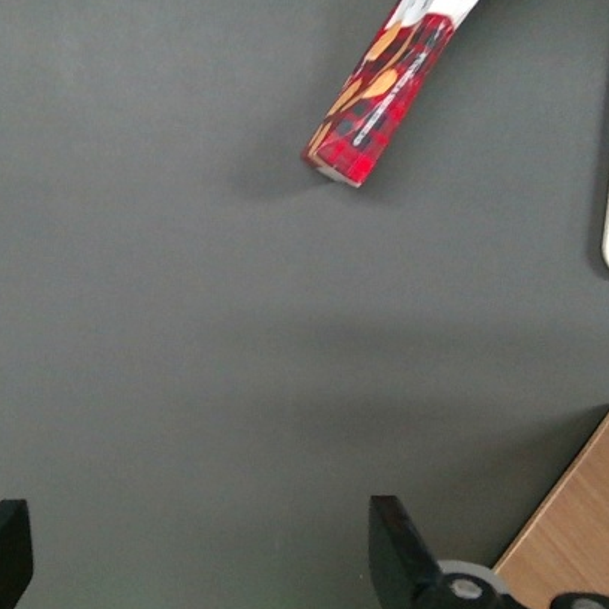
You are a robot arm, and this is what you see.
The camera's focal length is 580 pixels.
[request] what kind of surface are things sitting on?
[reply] a plain grey surface
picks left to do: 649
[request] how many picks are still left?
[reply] 649 picks
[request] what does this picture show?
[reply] a black gripper over a plain grey surface, with a red plaid snack box near the top and part of a wooden object in the bottom right corner.
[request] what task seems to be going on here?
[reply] not clear, nothing's being gripped yet
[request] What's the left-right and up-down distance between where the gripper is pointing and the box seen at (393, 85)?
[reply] 0.118m to the right; 0.169m up
